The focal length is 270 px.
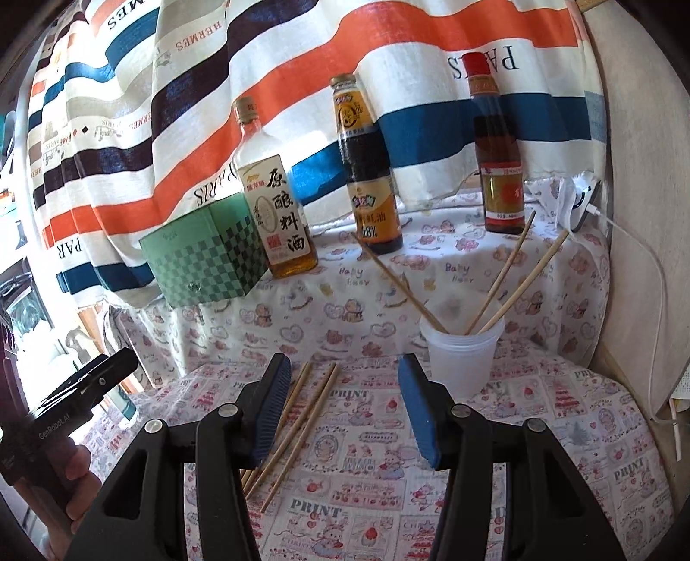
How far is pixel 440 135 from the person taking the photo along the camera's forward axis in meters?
0.24

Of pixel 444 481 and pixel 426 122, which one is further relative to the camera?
pixel 426 122

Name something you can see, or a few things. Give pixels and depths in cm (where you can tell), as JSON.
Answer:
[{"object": "translucent plastic cup", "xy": [461, 358], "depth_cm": 24.7}, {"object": "loose chopsticks", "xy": [298, 423], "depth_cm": 30.1}, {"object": "white cable", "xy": [663, 294]}]

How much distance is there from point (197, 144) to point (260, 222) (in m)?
0.20

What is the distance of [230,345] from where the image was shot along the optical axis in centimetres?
42.3

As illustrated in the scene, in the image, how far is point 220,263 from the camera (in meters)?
0.32

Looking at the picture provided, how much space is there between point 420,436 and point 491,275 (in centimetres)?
27.8

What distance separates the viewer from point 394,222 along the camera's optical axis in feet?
1.09

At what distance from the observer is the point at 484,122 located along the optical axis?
0.828 ft

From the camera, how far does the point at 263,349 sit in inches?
16.29

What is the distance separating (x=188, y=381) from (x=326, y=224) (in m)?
0.41

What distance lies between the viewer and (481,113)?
0.25m

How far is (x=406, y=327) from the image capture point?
1.150ft

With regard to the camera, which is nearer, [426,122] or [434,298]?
[426,122]

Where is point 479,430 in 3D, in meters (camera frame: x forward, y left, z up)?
(0.063, -0.040, -0.042)

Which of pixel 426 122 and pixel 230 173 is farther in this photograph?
pixel 230 173

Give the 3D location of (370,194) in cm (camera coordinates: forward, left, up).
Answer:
(30.7, -3.1, 11.7)

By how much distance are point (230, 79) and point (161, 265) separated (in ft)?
0.99
